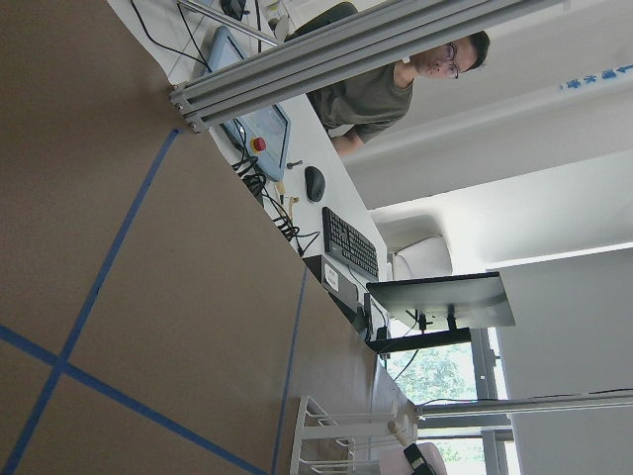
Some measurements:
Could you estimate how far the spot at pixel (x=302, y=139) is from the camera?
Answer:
About 132.2 cm.
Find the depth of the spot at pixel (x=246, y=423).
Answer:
About 65.1 cm.
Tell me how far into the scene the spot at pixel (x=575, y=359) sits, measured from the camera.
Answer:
About 249.1 cm.
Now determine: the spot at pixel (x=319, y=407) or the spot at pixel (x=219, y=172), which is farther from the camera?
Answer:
The spot at pixel (x=319, y=407).
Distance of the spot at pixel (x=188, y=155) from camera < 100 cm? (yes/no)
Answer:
Yes.
